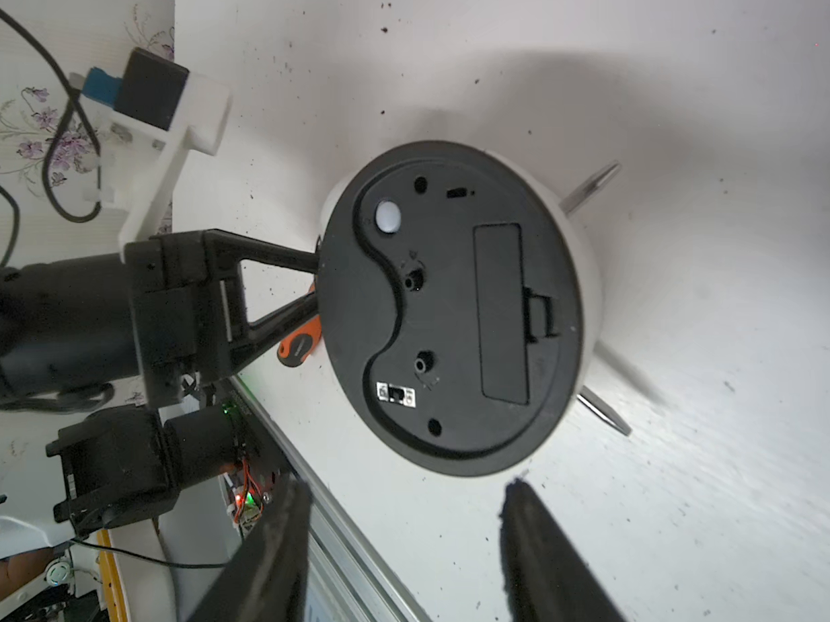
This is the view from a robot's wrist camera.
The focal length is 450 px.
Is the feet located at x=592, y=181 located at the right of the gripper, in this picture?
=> Yes
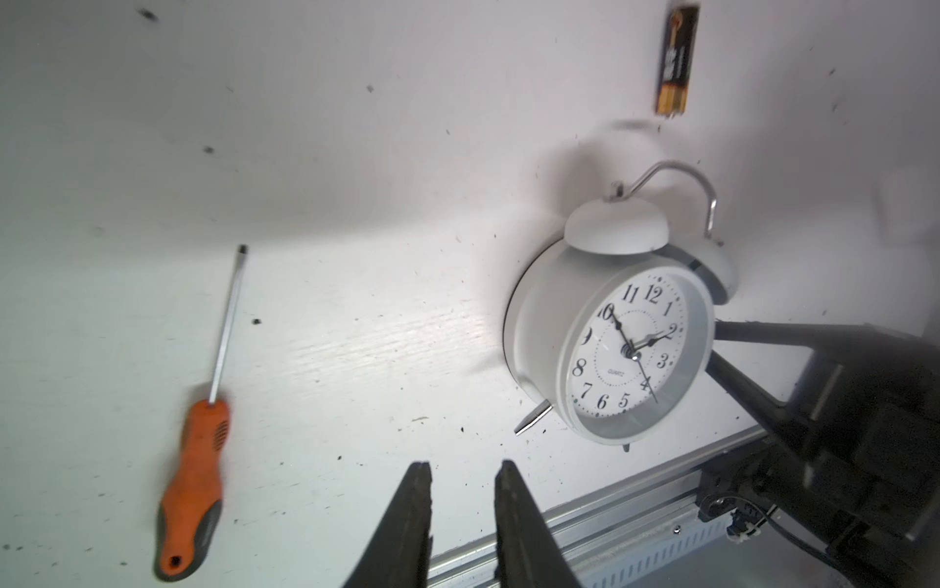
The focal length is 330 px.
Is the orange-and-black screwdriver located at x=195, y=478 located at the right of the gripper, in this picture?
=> No
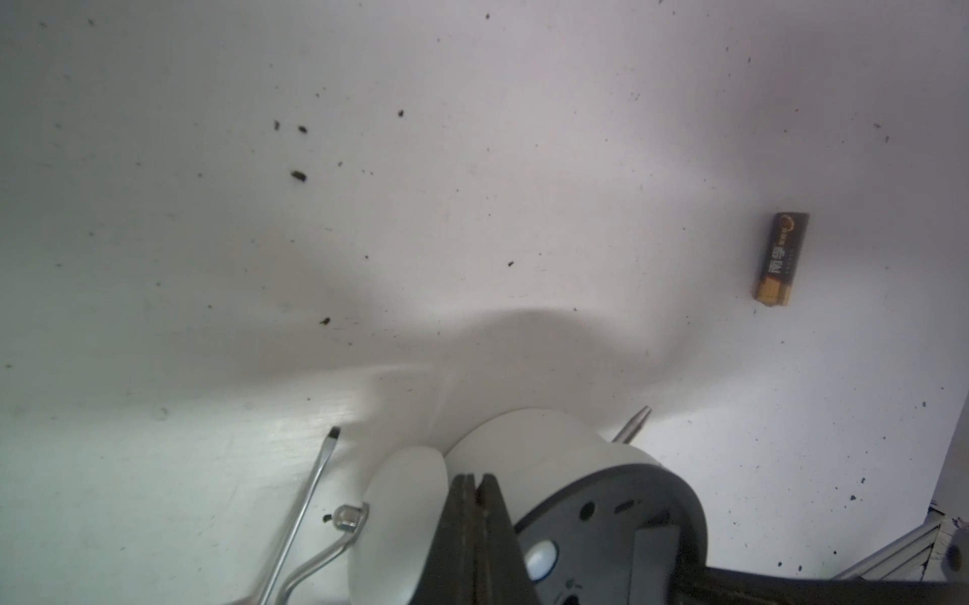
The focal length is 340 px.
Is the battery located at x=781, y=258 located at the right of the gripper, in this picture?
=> Yes
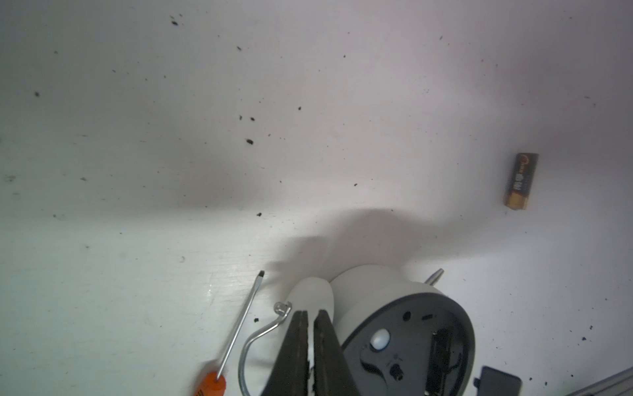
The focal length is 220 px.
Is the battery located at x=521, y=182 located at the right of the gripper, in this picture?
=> Yes
